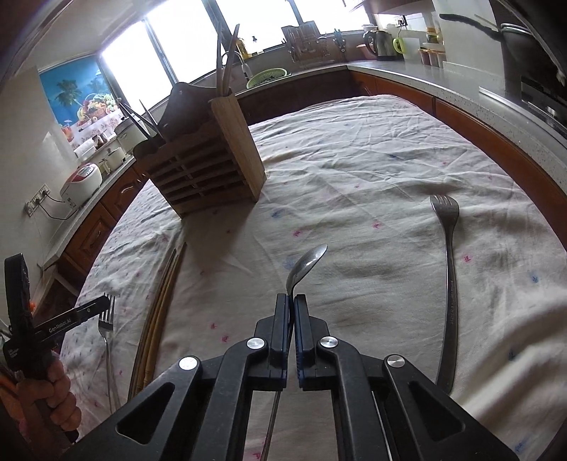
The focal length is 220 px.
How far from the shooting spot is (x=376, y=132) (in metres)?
0.304

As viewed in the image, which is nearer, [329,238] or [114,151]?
[329,238]

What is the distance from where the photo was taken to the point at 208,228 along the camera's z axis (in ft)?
0.877

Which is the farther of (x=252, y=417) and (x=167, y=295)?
(x=167, y=295)

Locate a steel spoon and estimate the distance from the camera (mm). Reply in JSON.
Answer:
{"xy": [307, 264], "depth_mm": 120}

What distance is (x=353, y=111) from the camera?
40.1 cm

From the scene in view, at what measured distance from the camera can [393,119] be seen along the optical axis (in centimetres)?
32.5

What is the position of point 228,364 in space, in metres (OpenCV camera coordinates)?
(-0.021, 0.042, 0.065)

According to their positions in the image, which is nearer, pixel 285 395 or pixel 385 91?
pixel 285 395

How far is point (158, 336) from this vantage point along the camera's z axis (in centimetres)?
17.6

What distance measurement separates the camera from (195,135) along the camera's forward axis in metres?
0.207

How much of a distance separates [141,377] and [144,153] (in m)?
0.281

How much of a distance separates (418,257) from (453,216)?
53 mm

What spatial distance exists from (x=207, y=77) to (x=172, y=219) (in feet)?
6.050

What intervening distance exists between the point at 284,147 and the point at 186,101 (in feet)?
0.620

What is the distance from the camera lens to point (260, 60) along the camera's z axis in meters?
1.291

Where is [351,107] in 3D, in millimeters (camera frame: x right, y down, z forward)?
(146, -312, 419)

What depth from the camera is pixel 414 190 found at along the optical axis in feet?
0.640
